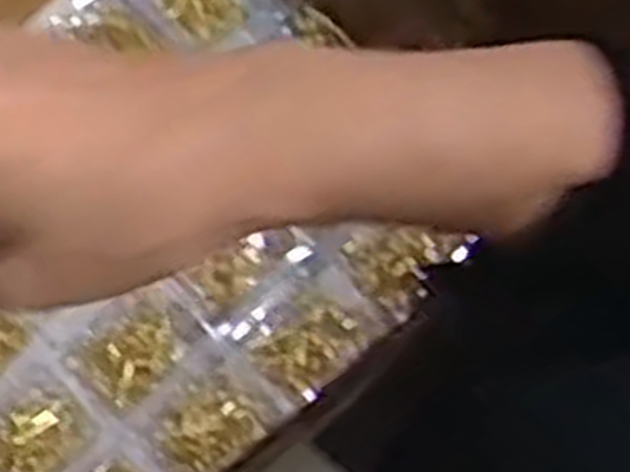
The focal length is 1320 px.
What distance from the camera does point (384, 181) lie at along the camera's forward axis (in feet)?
1.081

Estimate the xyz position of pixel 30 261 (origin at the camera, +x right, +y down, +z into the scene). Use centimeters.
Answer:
(-6.7, 0.6, 30.7)

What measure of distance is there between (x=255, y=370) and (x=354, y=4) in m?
0.318

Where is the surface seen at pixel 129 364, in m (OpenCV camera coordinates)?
(-0.113, 0.079, 0.804)

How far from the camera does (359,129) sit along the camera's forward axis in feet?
1.070

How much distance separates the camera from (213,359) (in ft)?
2.655

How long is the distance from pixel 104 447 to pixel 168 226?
0.483 m

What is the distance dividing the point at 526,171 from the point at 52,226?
4.57 inches

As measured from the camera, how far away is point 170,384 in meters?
0.801

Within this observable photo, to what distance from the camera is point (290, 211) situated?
0.327m

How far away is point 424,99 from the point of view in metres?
0.330

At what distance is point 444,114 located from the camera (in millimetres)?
331

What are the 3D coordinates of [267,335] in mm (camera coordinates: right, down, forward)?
(-30, 62, 829)

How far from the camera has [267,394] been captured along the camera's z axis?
805 mm

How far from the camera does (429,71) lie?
0.333m
